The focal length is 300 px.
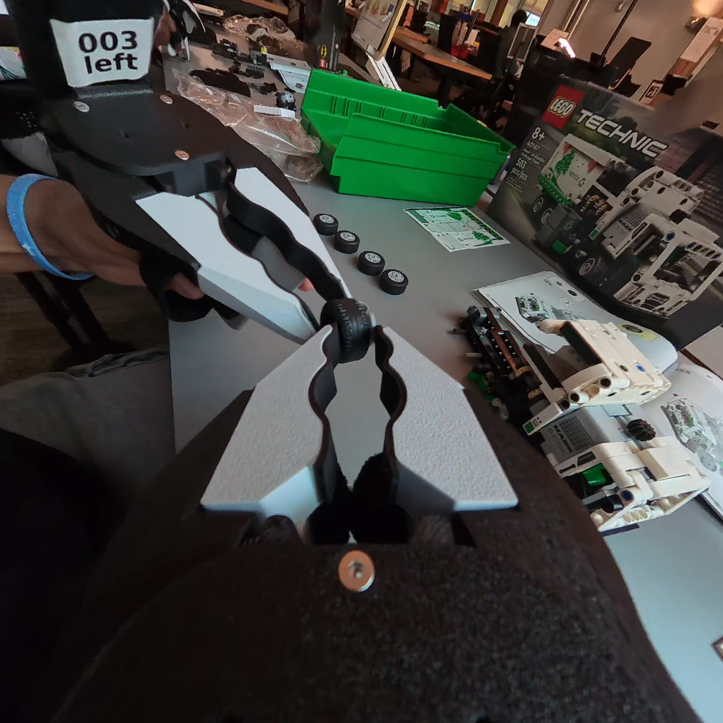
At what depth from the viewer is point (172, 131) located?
5.92 inches

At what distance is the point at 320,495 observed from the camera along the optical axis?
73 mm

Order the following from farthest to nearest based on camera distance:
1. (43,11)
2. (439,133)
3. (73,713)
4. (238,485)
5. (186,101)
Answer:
(439,133), (186,101), (43,11), (238,485), (73,713)

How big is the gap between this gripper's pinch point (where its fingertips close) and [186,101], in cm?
15.6

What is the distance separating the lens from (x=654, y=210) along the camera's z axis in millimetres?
362

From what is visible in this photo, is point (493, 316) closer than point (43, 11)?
No

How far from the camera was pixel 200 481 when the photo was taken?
68 mm

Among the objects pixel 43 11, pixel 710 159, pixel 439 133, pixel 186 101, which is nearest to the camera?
pixel 43 11

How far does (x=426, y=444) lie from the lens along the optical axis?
0.08 m

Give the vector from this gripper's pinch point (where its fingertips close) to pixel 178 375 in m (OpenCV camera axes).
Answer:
(-0.127, 0.025, 0.059)

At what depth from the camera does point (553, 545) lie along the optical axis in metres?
0.06

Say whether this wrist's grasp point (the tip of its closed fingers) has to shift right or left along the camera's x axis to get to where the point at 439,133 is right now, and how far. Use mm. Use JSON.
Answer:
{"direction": "right", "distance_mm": 110}

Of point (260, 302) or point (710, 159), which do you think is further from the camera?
point (710, 159)

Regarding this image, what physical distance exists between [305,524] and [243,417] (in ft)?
0.38

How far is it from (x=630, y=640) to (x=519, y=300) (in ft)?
1.26

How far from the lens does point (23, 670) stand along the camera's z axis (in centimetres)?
14.4

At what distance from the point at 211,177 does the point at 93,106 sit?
5.1 centimetres

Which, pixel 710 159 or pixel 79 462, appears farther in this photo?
pixel 710 159

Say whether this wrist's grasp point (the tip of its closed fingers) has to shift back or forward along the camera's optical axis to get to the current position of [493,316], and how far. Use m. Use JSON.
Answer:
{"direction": "forward", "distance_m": 0.157}

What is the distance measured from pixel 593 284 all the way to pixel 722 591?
359 mm

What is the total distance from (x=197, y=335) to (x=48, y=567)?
158 mm

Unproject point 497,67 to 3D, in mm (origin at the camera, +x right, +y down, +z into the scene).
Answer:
(1616, -3498, 3610)

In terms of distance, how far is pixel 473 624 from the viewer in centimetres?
4.4

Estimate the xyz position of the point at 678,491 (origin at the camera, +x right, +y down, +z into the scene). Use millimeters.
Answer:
(175, 72, 168)

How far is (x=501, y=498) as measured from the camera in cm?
6.4

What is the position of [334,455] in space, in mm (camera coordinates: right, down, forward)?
(-8, 27, 86)
